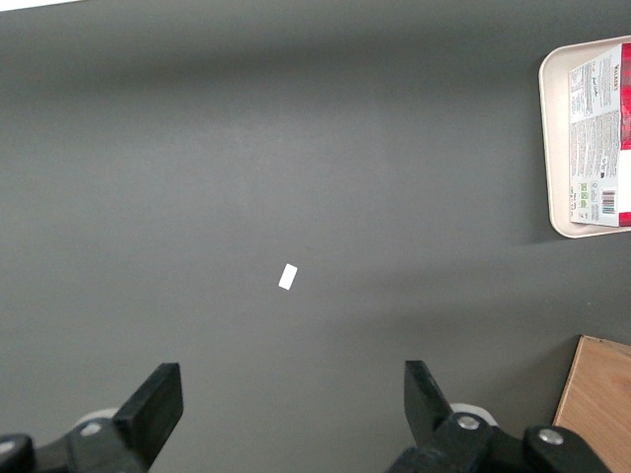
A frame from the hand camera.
Query: Compute the norm of the vector from the red-and-white box near (597, 137) to point (307, 193). (Unit: inches) Number only.
Result: 15
Query: Compared with point (35, 191), is the red-and-white box near (597, 137) closer to the camera?
Result: yes
Query: I'd like to know the distance between point (147, 102) and point (303, 208). (Unit: inches) Number only.
Result: 11
